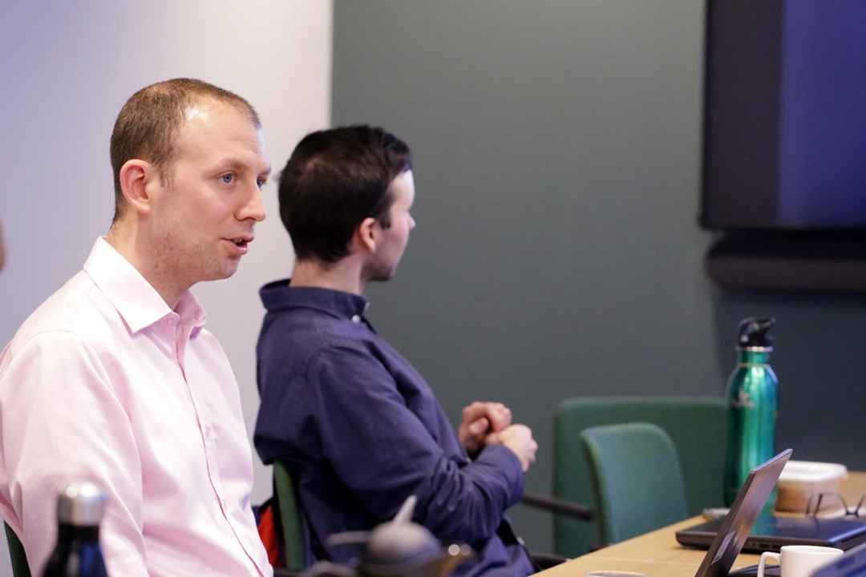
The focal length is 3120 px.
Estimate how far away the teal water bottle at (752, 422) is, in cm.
410.7
